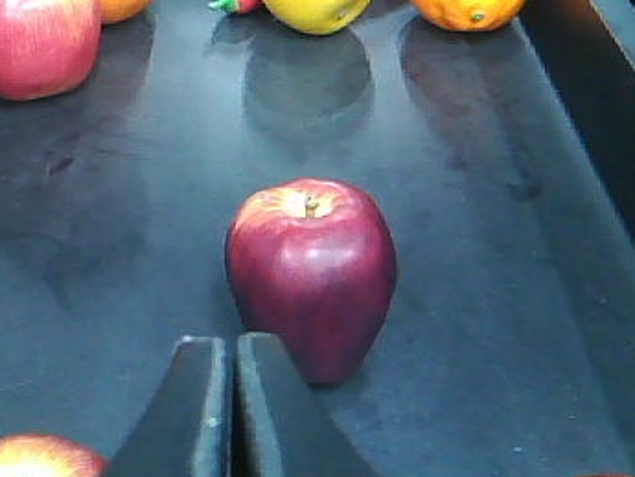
Taking the top-left corner as the origin, which would have the maximum y pixel coordinate, the bright red apple at pixel (310, 247) or the dark red apple at pixel (19, 13)? Format: JSON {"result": "the bright red apple"}
Which way would a fan aimed from the dark red apple at pixel (19, 13) at the bright red apple at pixel (310, 247) push the air, right or left as seen by the camera? Format: JSON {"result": "right"}
To focus on the bright red apple at pixel (310, 247) instead of the dark red apple at pixel (19, 13), should a photographer set the lens nearer or farther? Format: JSON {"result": "nearer"}
In top-left-origin pixel coordinates, would checking whether the y of the dark red apple at pixel (19, 13) is below the y of the bright red apple at pixel (310, 247) numerically return true? Format: JSON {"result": "yes"}
A tray lid slides in from the camera's right side. Which is hidden first: the dark red apple at pixel (19, 13) or the bright red apple at pixel (310, 247)? Format: JSON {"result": "the bright red apple"}
